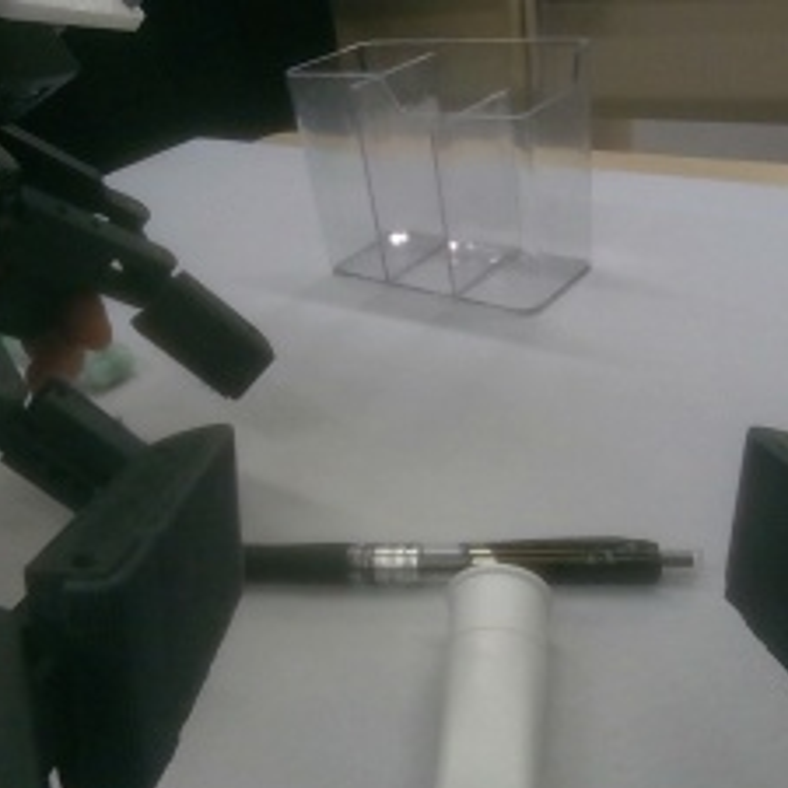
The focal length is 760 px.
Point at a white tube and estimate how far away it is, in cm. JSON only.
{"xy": [495, 593], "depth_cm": 17.9}
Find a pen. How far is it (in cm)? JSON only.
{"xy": [569, 558], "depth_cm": 21.1}
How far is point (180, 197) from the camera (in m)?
0.550
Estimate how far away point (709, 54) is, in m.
1.577
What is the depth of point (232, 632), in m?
0.215
